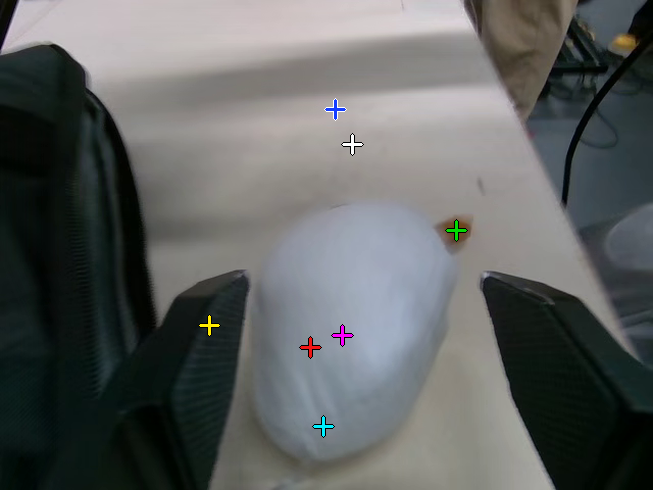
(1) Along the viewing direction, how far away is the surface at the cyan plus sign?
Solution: The surface at the cyan plus sign sits 3.6 in from the camera.
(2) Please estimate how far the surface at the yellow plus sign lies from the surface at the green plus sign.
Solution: The vector from the surface at the yellow plus sign to the surface at the green plus sign has a length of 4.3 in.
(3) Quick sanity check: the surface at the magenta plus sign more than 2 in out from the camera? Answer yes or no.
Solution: yes
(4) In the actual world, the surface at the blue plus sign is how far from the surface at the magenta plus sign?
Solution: Going straight from the surface at the blue plus sign to the surface at the magenta plus sign covers 6.2 in.
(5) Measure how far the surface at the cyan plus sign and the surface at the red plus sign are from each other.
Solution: The surface at the red plus sign lies at a distance from the surface at the cyan plus sign of about 0.7 in.
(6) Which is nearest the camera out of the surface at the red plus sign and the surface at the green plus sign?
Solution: Of the two, the surface at the red plus sign and the surface at the green plus sign, the one nearest the camera is the surface at the red plus sign.
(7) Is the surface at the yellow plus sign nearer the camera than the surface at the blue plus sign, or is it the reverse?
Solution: Of the surface at the yellow plus sign and the surface at the blue plus sign, the camera is closer to the surface at the yellow plus sign.
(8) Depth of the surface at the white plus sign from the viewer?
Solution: The estimated depth of the surface at the white plus sign from the camera is 7.9 in.
